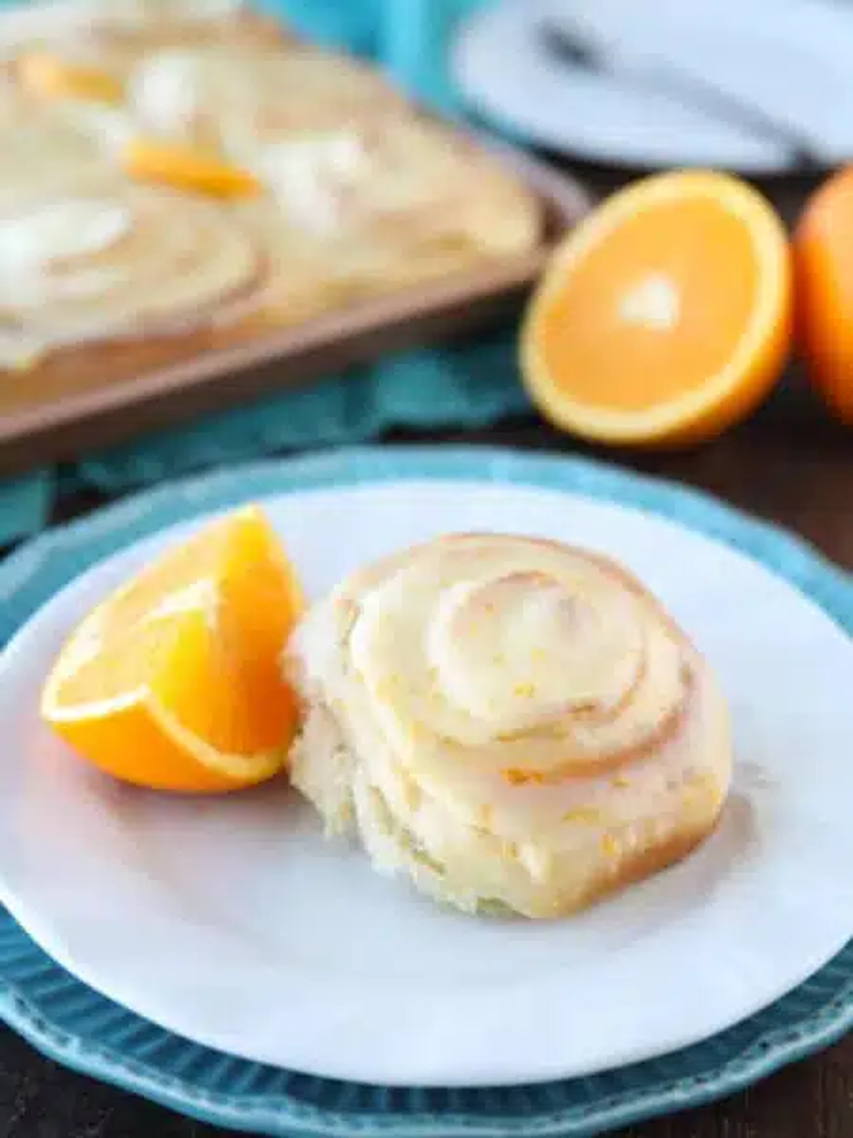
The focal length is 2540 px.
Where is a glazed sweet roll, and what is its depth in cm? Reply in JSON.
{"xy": [507, 725], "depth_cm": 50.4}
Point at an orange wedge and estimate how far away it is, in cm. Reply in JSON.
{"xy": [186, 666], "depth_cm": 52.9}
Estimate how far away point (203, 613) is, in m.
0.539
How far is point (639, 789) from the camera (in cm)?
50.8
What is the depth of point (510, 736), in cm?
50.4
